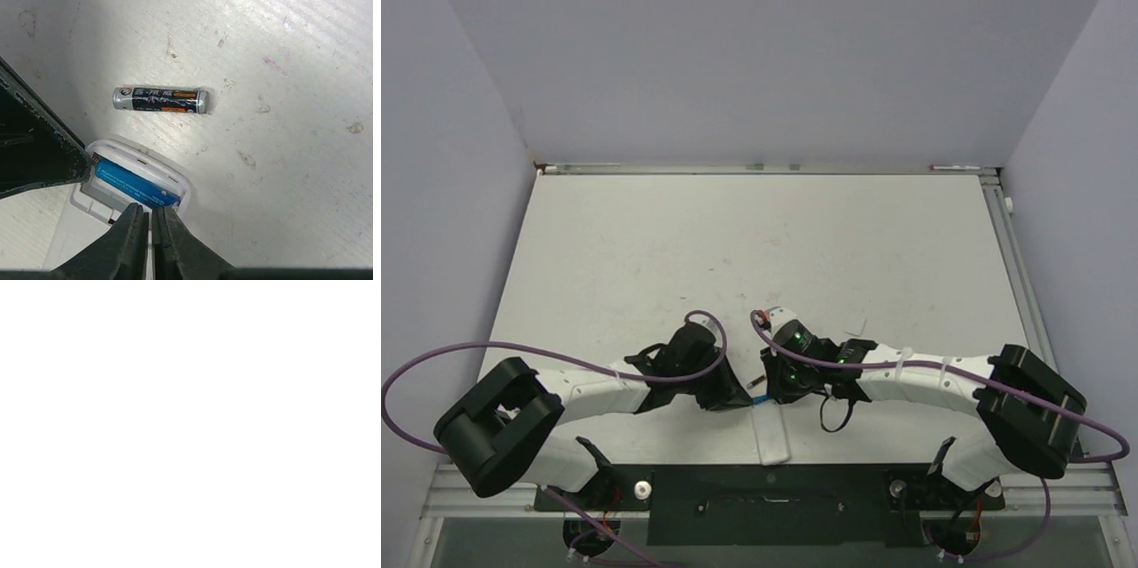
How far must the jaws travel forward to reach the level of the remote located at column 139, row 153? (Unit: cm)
3.2
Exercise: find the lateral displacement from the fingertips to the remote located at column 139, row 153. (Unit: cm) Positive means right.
-0.5
